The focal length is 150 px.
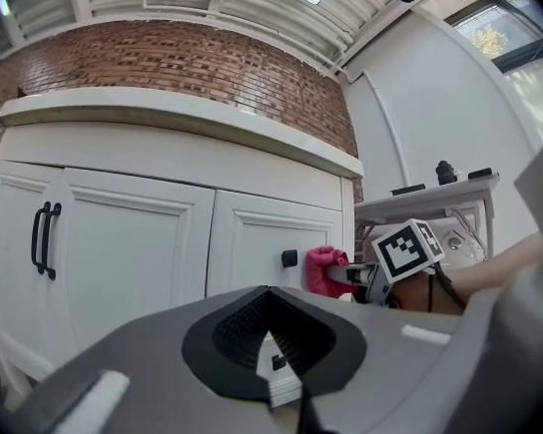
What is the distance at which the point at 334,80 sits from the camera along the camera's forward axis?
1.37 meters

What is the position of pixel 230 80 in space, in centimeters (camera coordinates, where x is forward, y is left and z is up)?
(77.9, 26.9, 92.7)

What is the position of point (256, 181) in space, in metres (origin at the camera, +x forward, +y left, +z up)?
(0.271, 0.028, 0.066)

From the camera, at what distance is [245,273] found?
0.25 metres

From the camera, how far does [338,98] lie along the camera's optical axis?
1308 millimetres

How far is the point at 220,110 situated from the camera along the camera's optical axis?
21.3 cm

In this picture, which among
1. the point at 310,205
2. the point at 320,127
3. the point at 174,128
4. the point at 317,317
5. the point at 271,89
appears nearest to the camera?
the point at 317,317

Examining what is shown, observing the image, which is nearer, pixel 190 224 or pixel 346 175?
pixel 190 224

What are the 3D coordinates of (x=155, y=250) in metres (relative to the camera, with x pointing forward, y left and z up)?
(0.189, 0.175, -0.053)

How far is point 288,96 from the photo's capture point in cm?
98.3

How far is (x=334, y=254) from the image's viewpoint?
0.910ft

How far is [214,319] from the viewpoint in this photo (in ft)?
0.20

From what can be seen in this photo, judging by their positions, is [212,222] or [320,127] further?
[320,127]

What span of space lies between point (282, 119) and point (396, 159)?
981mm

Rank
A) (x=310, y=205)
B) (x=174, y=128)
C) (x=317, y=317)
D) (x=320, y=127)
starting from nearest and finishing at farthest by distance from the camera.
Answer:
(x=317, y=317), (x=174, y=128), (x=310, y=205), (x=320, y=127)

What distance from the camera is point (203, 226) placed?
8.77 inches

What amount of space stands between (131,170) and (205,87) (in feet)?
3.00

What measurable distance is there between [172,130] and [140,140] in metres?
0.06

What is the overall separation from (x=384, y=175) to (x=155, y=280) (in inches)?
59.78

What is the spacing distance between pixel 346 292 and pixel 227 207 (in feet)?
0.90

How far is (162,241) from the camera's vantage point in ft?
0.64

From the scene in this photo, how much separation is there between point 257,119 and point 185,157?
0.14 m

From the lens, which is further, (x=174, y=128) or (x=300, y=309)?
(x=174, y=128)
